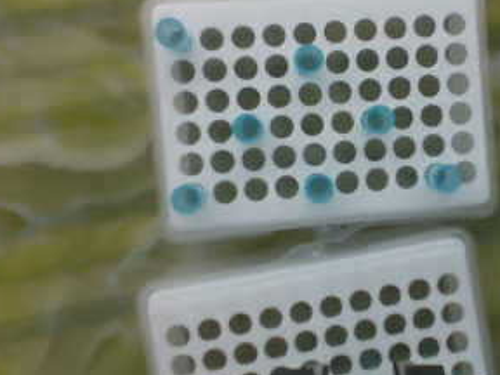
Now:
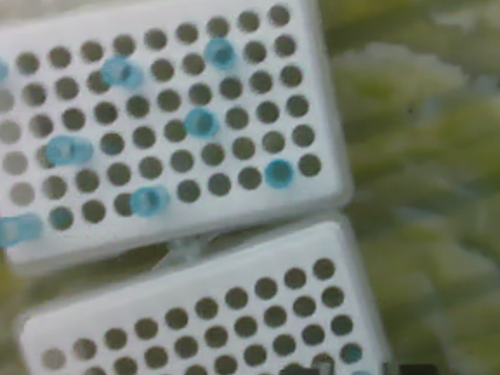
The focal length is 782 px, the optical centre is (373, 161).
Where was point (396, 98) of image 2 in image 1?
out of view
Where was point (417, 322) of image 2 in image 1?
out of view
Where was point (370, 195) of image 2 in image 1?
hidden
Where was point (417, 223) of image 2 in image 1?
out of view
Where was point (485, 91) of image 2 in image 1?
out of view
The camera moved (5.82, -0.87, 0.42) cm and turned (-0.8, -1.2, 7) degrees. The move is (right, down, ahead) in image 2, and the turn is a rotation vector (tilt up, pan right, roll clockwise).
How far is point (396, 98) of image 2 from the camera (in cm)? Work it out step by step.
In image 1: out of view, so can't triangulate
Depth ≈ 32.7 cm
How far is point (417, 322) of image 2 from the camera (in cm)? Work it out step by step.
In image 1: out of view, so can't triangulate
Depth ≈ 33.0 cm
